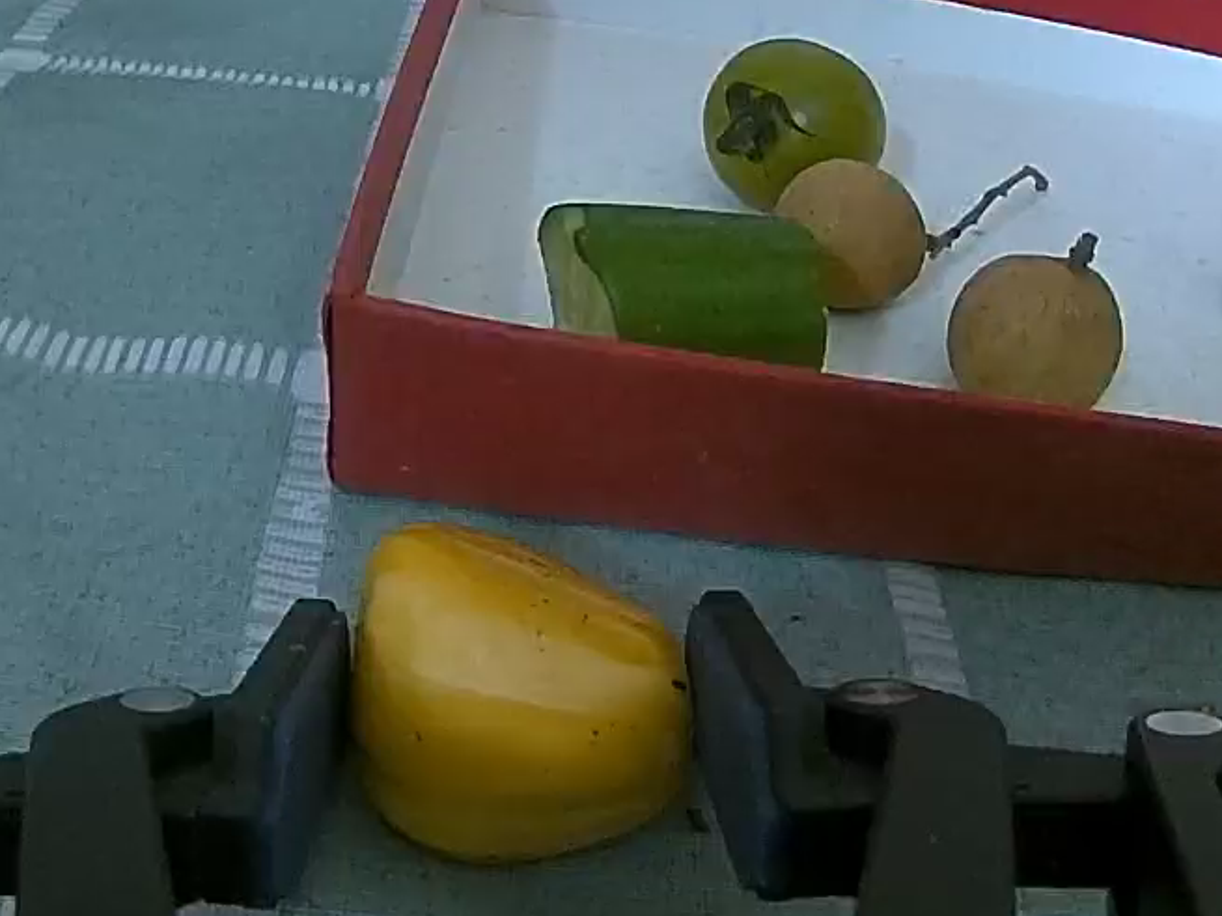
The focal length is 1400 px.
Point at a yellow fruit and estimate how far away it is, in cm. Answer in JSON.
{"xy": [513, 696], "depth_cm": 13.5}
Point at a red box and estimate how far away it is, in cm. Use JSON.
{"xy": [484, 411], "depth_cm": 18.6}
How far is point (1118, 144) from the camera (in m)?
0.318
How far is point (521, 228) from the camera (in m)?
0.261
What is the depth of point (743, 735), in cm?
11.2
